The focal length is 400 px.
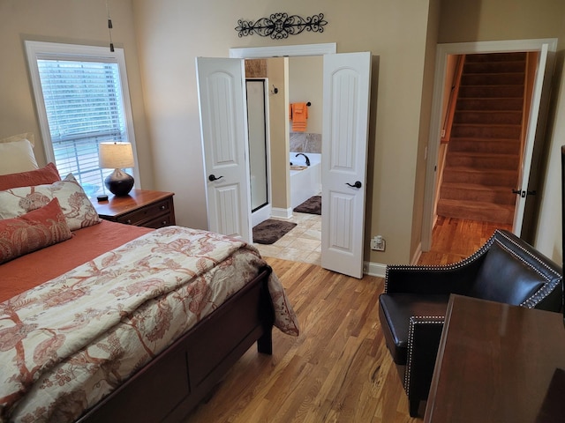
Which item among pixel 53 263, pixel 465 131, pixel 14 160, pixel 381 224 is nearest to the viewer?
pixel 53 263

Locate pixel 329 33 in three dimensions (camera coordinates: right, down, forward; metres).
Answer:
(0.40, -1.52, 3.40)

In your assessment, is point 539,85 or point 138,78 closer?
point 539,85

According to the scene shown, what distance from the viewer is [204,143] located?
381 cm

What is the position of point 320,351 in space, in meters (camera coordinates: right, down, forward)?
(0.26, 0.95, 2.70)

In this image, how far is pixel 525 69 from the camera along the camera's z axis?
632cm

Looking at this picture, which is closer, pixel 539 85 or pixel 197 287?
pixel 197 287

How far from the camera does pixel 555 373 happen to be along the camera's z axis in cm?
94

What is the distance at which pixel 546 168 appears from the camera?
10.5 feet

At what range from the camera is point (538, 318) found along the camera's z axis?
118 cm

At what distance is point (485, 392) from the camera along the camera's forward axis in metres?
0.88

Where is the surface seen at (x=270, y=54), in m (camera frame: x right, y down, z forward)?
(-0.11, -1.46, 3.69)

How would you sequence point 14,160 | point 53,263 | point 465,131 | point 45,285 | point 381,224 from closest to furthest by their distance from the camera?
point 45,285, point 53,263, point 14,160, point 381,224, point 465,131

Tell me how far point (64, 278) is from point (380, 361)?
1.94m

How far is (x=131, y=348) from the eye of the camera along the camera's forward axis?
160 centimetres

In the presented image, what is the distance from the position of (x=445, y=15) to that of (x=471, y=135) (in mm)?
3176

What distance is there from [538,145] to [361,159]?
59.8 inches

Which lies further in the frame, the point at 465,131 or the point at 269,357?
the point at 465,131

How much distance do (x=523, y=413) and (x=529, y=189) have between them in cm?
327

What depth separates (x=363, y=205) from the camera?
138 inches

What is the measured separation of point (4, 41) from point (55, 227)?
5.31ft

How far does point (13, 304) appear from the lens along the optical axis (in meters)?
1.74

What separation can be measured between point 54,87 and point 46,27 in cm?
47
